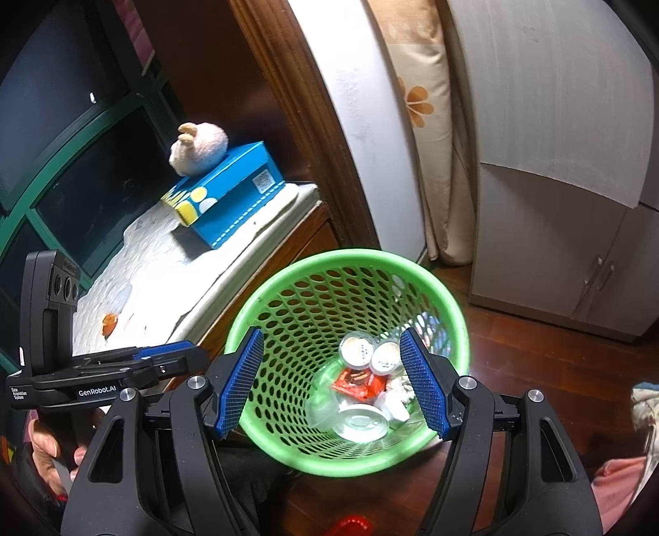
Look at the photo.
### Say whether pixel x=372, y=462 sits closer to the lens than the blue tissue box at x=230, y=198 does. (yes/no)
Yes

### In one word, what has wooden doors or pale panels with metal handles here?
Cabinet

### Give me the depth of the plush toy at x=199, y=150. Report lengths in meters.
0.291 m

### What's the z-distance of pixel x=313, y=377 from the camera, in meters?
0.440 m

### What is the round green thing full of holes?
It is a plastic basket.

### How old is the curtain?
Can't tell from the photo.

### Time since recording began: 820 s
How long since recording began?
It has been 820 s since recording began.

